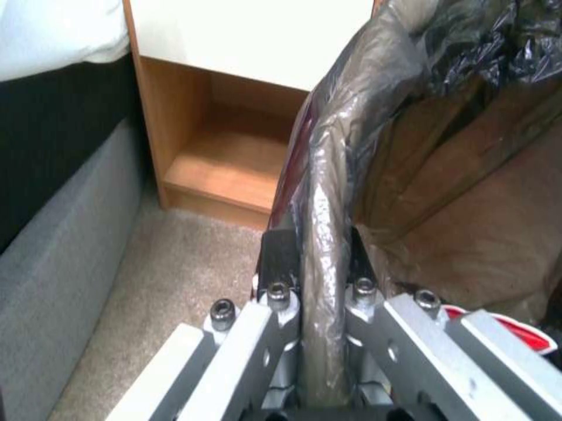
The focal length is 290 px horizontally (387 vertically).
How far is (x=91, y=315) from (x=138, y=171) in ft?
0.81

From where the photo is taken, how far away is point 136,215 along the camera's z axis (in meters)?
0.63

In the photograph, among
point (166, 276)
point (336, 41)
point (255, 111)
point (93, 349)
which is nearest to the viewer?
point (336, 41)

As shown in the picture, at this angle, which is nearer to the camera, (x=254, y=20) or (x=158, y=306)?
(x=254, y=20)

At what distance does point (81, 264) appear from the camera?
445 mm

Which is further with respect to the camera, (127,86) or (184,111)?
(184,111)

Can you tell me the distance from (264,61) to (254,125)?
36.7 cm

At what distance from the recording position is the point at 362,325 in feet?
0.32

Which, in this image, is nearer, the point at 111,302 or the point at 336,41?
the point at 336,41

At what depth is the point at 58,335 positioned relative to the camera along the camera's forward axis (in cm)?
41.1

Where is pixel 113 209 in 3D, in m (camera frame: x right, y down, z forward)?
(-0.303, -0.005, 0.520)

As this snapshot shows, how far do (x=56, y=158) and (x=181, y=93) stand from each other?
30.6cm

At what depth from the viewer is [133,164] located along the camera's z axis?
59.0 centimetres

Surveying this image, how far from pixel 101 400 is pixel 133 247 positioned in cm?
23.9

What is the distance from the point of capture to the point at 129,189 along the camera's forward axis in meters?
0.57

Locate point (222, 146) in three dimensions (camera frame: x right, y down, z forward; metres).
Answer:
(-0.142, -0.124, 0.711)

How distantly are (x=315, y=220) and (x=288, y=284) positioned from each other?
0.068 ft

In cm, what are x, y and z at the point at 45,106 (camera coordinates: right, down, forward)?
(-29.3, -10.0, 35.7)

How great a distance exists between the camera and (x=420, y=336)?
0.08m

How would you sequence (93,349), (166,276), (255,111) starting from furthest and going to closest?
1. (255,111)
2. (166,276)
3. (93,349)

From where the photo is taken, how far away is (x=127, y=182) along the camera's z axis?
56.8cm

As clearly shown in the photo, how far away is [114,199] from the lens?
0.52 metres

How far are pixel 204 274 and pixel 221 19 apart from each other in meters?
0.36
